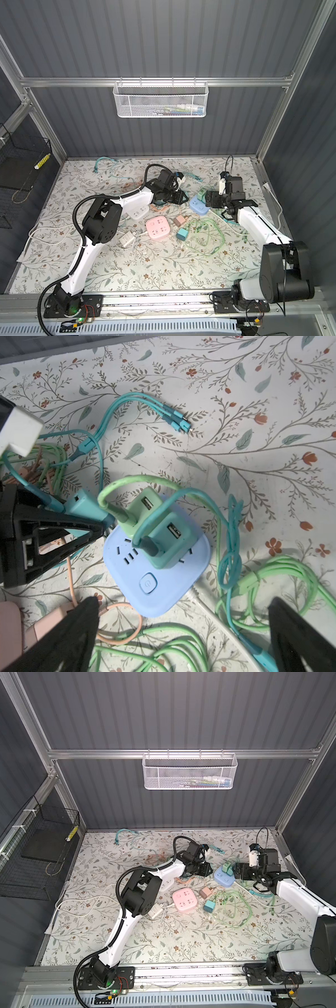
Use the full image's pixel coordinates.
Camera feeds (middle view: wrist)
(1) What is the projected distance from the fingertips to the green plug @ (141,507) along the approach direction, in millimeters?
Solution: 77 millimetres
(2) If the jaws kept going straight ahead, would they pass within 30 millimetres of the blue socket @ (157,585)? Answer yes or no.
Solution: no
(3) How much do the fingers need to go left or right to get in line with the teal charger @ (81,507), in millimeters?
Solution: left 110 millimetres
